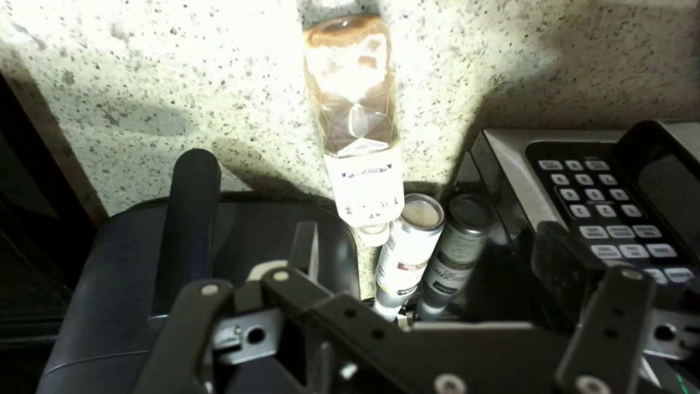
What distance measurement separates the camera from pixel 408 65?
309 millimetres

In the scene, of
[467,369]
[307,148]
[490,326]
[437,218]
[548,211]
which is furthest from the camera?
[437,218]

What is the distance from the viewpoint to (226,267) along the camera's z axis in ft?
1.049

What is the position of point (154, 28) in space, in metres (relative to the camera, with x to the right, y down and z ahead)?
(-0.134, -0.114, 0.270)

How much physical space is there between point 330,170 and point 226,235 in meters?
0.109

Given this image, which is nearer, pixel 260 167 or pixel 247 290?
pixel 247 290

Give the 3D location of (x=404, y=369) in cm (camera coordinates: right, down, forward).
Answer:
(0.9, 3.1, 7.3)

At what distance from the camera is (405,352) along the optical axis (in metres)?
0.078

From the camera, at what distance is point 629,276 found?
0.116 metres

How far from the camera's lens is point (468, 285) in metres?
0.458

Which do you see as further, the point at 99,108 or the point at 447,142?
the point at 447,142

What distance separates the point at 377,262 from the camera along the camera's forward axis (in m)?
0.498

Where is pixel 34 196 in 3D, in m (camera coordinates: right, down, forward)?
(-0.261, -0.002, 0.329)

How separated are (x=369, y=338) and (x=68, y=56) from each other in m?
0.307

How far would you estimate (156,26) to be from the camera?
0.270m

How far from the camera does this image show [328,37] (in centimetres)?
25.4

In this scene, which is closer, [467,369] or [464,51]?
[467,369]

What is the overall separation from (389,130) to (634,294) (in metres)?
0.195

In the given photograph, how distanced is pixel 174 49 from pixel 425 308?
406 mm

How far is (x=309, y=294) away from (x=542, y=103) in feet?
1.044

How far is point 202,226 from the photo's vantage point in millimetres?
280

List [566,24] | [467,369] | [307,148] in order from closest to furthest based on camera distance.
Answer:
1. [467,369]
2. [566,24]
3. [307,148]

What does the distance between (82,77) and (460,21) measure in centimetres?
27.5
